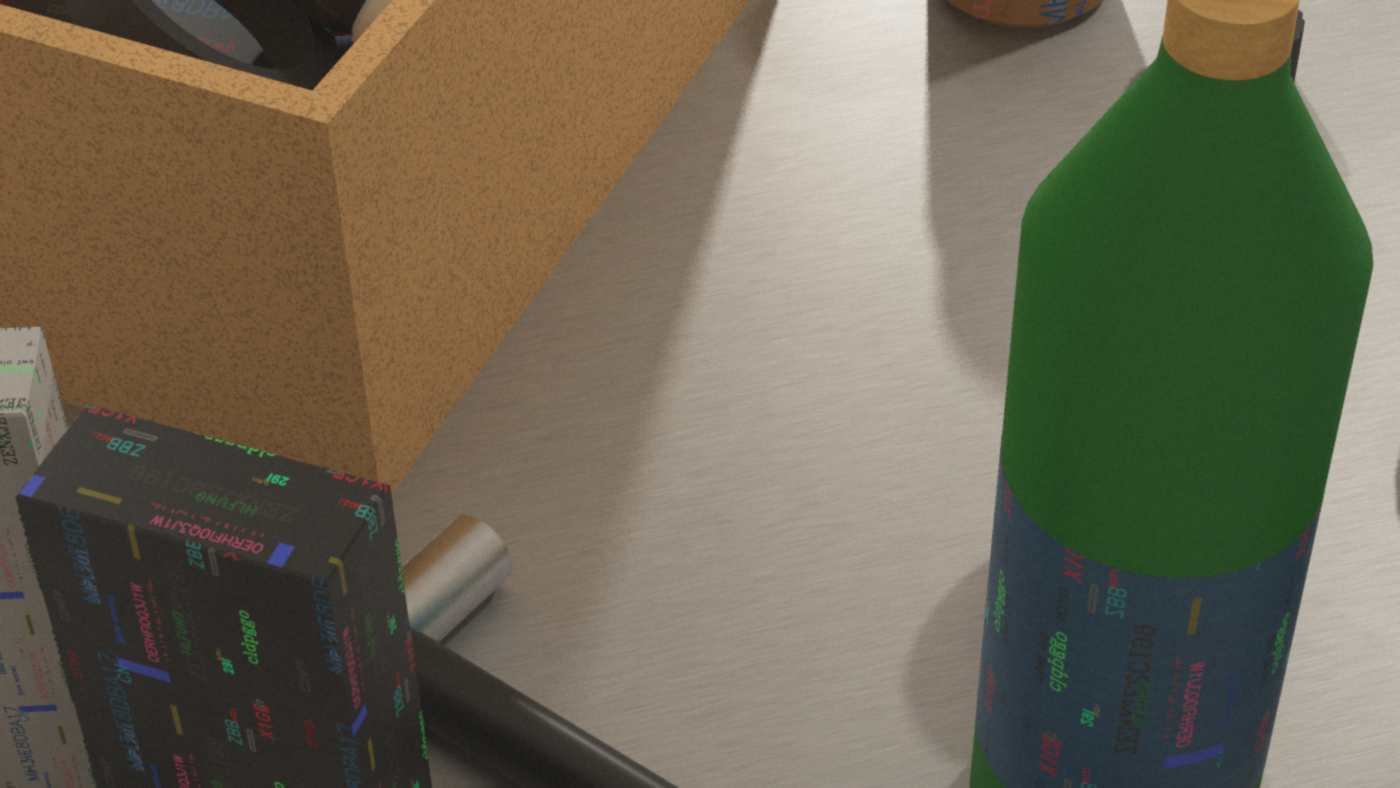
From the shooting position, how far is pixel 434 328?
3.030ft

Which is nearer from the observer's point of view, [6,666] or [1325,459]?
[1325,459]

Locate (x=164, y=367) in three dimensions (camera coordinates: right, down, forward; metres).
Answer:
(-0.187, -0.009, 0.924)

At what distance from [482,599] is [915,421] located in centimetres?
17.5

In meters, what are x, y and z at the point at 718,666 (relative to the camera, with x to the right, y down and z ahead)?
(0.006, 0.090, 0.871)

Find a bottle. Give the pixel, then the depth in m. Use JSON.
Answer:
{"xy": [1168, 421], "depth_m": 0.650}

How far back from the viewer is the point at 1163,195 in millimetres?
627

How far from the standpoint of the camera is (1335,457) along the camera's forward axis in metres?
0.935

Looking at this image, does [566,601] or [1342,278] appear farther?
[566,601]

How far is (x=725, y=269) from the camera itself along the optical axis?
1.011 m

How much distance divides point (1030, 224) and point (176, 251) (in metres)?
0.334

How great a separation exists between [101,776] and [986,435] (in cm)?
34.2

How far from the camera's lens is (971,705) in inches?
33.75

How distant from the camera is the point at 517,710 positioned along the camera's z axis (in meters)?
0.826

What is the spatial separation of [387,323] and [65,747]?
0.574ft

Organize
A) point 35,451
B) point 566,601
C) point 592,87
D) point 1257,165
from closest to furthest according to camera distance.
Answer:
1. point 1257,165
2. point 35,451
3. point 566,601
4. point 592,87

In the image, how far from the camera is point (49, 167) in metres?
0.877

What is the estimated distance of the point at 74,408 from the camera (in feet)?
3.156
